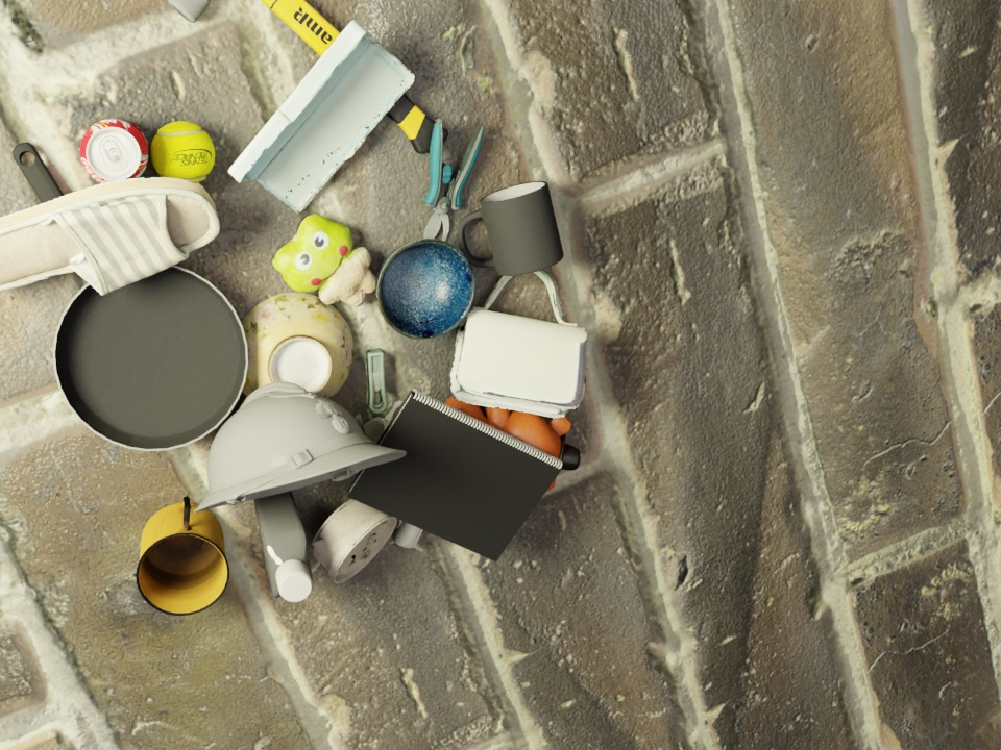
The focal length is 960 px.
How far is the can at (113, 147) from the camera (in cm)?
95.9
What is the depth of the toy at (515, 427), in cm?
115.2
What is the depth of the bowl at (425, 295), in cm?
109.0
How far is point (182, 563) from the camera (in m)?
1.047
